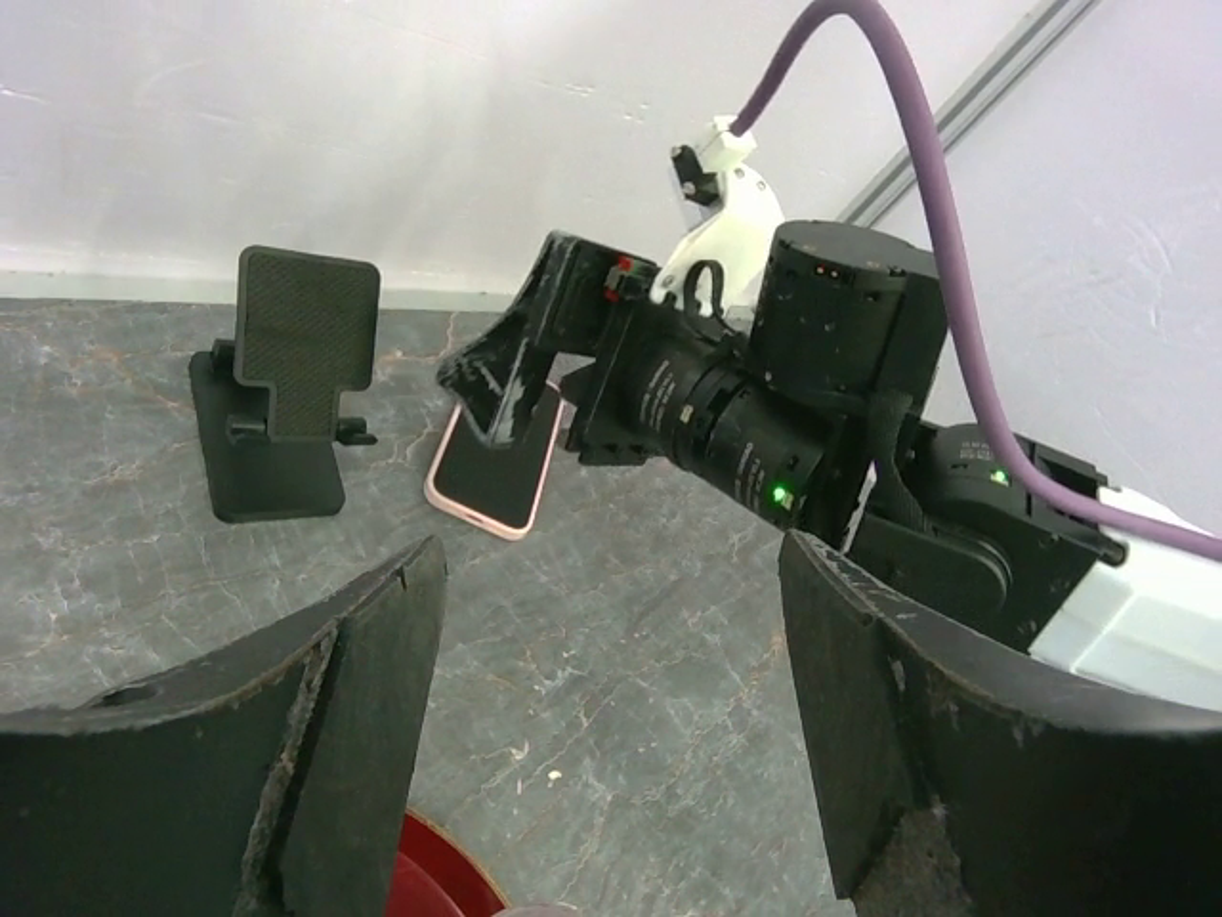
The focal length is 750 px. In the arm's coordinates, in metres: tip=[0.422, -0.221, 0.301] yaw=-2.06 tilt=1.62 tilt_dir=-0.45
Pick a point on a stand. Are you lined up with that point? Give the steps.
Stand: pixel (291, 383)
Where the gripper would land if lowered vertically: (296, 882)
Offset right in the image ~ -0.081 m
Offset up in the image ~ 0.197 m
Image right, in the arm's axes = (cos(yaw), sin(yaw)) = (cos(-2.06), sin(-2.06)) = (-0.470, -0.883)
Image up, in the arm's axes = (-sin(yaw), cos(yaw)) = (0.883, -0.470)
Move = offset right * image right + offset up * image up = -0.081 * (-0.470, -0.883) + 0.197 * (0.883, -0.470) = (0.212, -0.021) m
New position = tip + move = (0.422, -0.221) + (0.212, -0.021) = (0.634, -0.242) m
Length of the move = sqrt(0.212**2 + (-0.021)**2) = 0.213 m
Lined up (within 0.02 m)? 0.213 >= 0.02, so no
